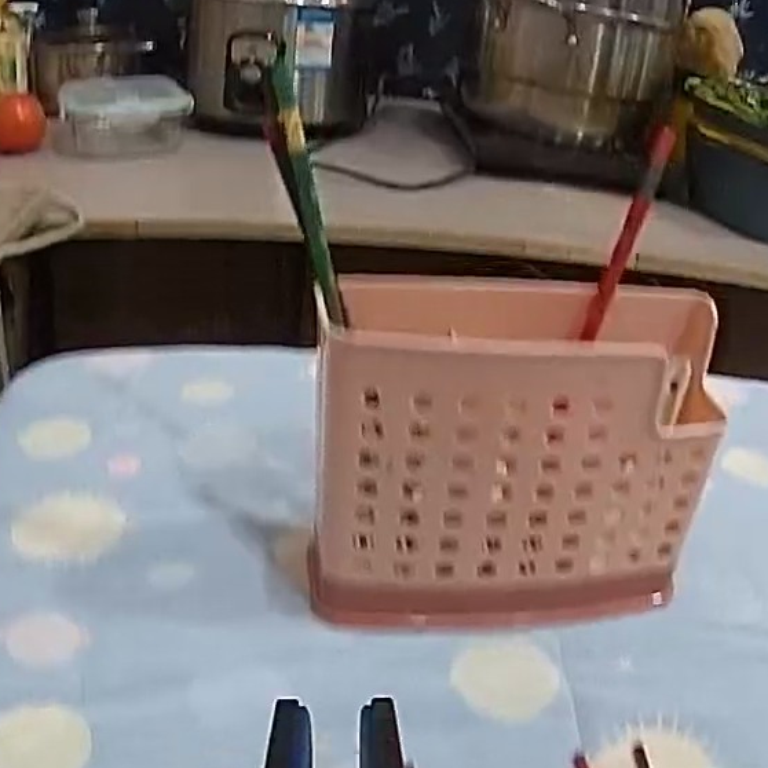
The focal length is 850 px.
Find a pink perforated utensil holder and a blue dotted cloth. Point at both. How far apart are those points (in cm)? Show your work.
Pink perforated utensil holder: at (504, 470), depth ≈ 35.0 cm
Blue dotted cloth: at (83, 650), depth ≈ 36.8 cm
Difference in the image plane ≈ 20.2 cm
Depth difference = 36.8 - 35.0 = 1.8 cm
Distance = sqrt(difference in the image plane^2 + depth difference^2) = sqrt(20.2^2 + 1.8^2) = 20.3 cm
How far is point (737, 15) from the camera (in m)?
1.050
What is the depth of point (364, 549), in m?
0.372
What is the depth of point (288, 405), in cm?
55.0
